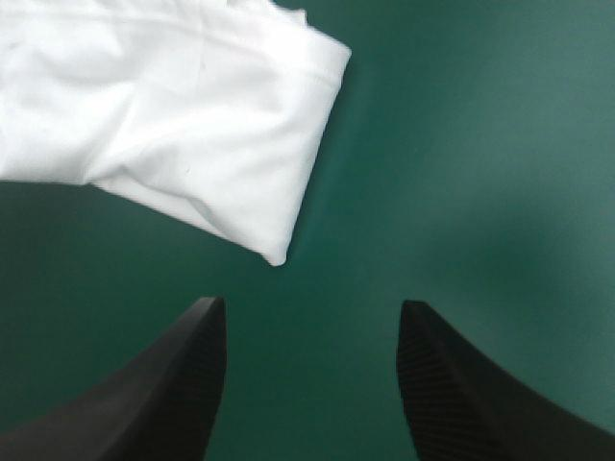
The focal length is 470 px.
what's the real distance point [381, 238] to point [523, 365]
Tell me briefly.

Somewhere around 8.9 cm.

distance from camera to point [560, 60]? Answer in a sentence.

The camera is 22.3 cm from point [560, 60].

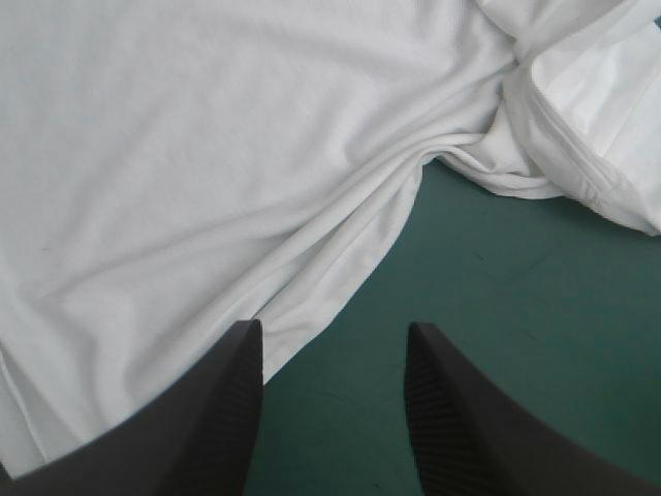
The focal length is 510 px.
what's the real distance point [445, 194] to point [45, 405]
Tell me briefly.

Somewhere around 24.4 cm.

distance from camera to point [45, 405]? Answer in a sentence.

The camera is 27.0 cm from point [45, 405].

